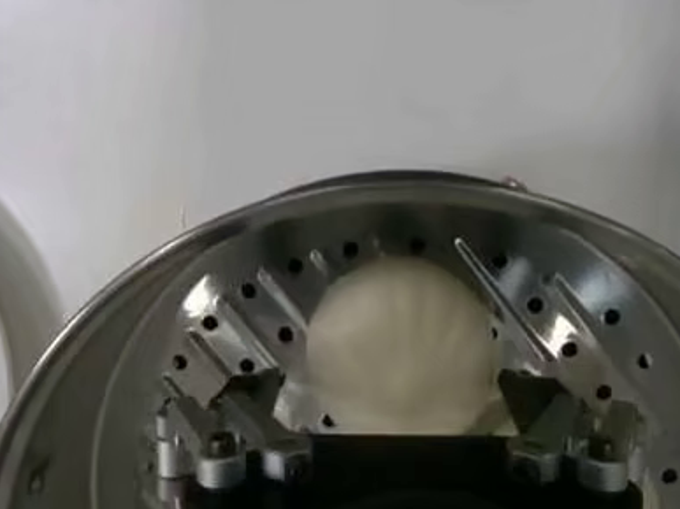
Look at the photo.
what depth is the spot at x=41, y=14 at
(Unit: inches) Approximately 15.1 in
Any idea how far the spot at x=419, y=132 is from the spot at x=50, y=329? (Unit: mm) Approximately 293 mm
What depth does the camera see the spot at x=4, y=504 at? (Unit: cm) Approximately 19.4 cm
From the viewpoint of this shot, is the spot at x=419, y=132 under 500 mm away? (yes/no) Yes
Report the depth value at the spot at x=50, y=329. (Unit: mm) Approximately 416 mm
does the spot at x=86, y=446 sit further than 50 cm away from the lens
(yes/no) No
